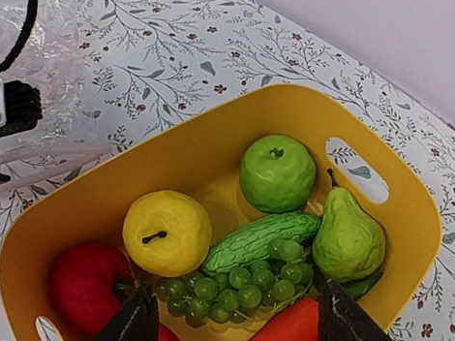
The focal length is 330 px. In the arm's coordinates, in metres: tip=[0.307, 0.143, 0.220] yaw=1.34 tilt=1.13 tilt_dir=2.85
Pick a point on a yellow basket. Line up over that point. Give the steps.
Yellow basket: at (191, 159)
Where the gripper would land: (209, 335)
Gap right in the image ~ -0.021 m
Gap up in the image ~ 0.144 m
Image right, in the arm's axes = (cos(yaw), sin(yaw)) = (cos(1.34), sin(1.34)) = (0.229, 0.973)
Image up, in the arm's axes = (-sin(yaw), cos(yaw)) = (-0.973, 0.229)
Move = gap right * image right + gap up * image up = -0.021 * (0.229, 0.973) + 0.144 * (-0.973, 0.229) = (-0.145, 0.013) m
Target = tip + move = (0.307, 0.143) + (-0.145, 0.013) = (0.162, 0.156) m
Length of the move = sqrt((-0.145)**2 + 0.013**2) = 0.146 m
Lined up to begin with (within 0.02 m)? 0.146 >= 0.02, so no
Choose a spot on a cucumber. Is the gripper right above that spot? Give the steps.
Cucumber: at (243, 246)
Where the gripper would land: (209, 335)
Gap right in the image ~ 0.027 m
Gap up in the image ~ 0.074 m
Image right, in the arm's axes = (cos(yaw), sin(yaw)) = (cos(1.34), sin(1.34)) = (0.229, 0.973)
Image up, in the arm's axes = (-sin(yaw), cos(yaw)) = (-0.973, 0.229)
Move = gap right * image right + gap up * image up = 0.027 * (0.229, 0.973) + 0.074 * (-0.973, 0.229) = (-0.066, 0.043) m
Target = tip + move = (0.307, 0.143) + (-0.066, 0.043) = (0.241, 0.186) m
Length of the move = sqrt((-0.066)**2 + 0.043**2) = 0.079 m
Lined up (within 0.02 m)? 0.079 >= 0.02, so no
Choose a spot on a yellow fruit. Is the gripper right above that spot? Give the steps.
Yellow fruit: at (167, 227)
Where the gripper would land: (209, 335)
Gap right in the image ~ -0.037 m
Gap up in the image ~ 0.079 m
Image right, in the arm's axes = (cos(yaw), sin(yaw)) = (cos(1.34), sin(1.34)) = (0.229, 0.973)
Image up, in the arm's axes = (-sin(yaw), cos(yaw)) = (-0.973, 0.229)
Move = gap right * image right + gap up * image up = -0.037 * (0.229, 0.973) + 0.079 * (-0.973, 0.229) = (-0.085, -0.018) m
Target = tip + move = (0.307, 0.143) + (-0.085, -0.018) = (0.222, 0.125) m
Length of the move = sqrt((-0.085)**2 + (-0.018)**2) = 0.087 m
Lined up (within 0.02 m)? 0.087 >= 0.02, so no
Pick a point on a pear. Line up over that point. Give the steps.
Pear: at (350, 240)
Where the gripper would land: (209, 335)
Gap right in the image ~ 0.115 m
Gap up in the image ~ 0.067 m
Image right, in the arm's axes = (cos(yaw), sin(yaw)) = (cos(1.34), sin(1.34)) = (0.229, 0.973)
Image up, in the arm's axes = (-sin(yaw), cos(yaw)) = (-0.973, 0.229)
Move = gap right * image right + gap up * image up = 0.115 * (0.229, 0.973) + 0.067 * (-0.973, 0.229) = (-0.039, 0.127) m
Target = tip + move = (0.307, 0.143) + (-0.039, 0.127) = (0.268, 0.270) m
Length of the move = sqrt((-0.039)**2 + 0.127**2) = 0.133 m
Lined up to begin with (within 0.02 m)? 0.133 >= 0.02, so no
